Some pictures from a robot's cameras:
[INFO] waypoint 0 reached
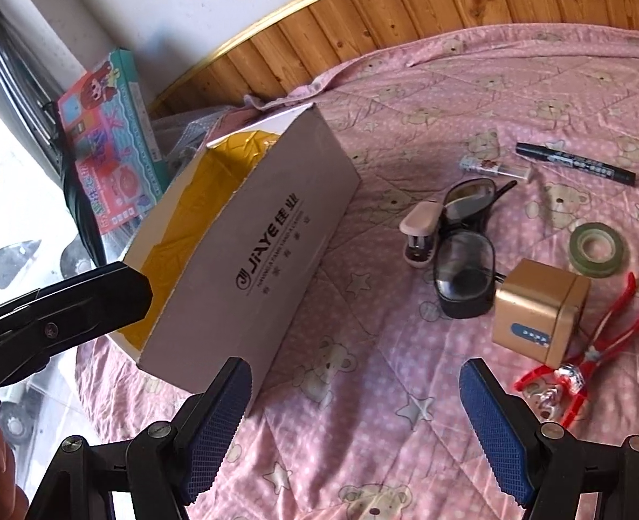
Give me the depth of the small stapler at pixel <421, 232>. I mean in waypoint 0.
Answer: About 9.7 inches.
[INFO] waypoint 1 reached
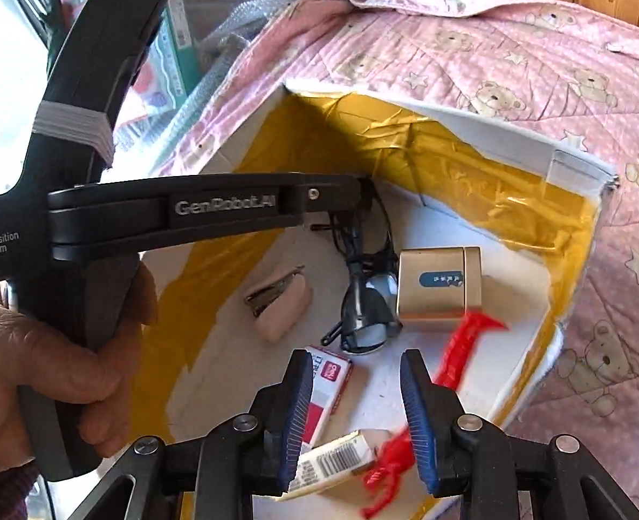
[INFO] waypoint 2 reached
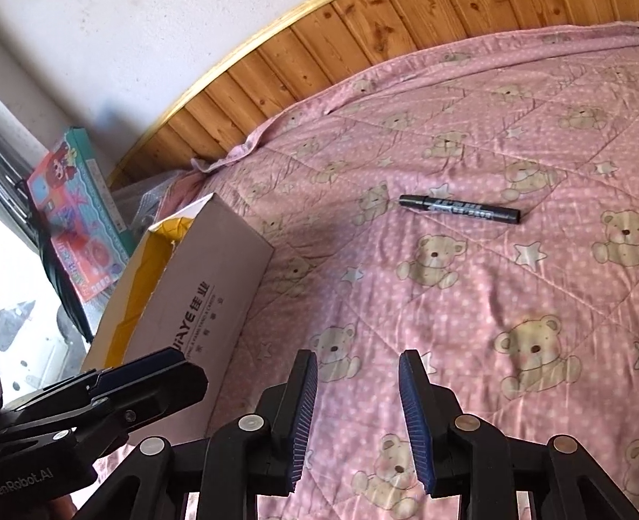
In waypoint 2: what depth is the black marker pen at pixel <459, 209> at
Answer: It's 11.3 inches away.
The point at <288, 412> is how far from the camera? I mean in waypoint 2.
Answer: It's 3.3 inches away.
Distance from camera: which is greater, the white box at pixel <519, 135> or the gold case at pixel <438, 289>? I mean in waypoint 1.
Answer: The gold case is further.
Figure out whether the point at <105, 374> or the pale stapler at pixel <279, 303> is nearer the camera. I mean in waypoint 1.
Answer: The point at <105, 374>, by the look of it.
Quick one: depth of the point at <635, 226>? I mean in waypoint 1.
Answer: Approximately 6.7 inches.
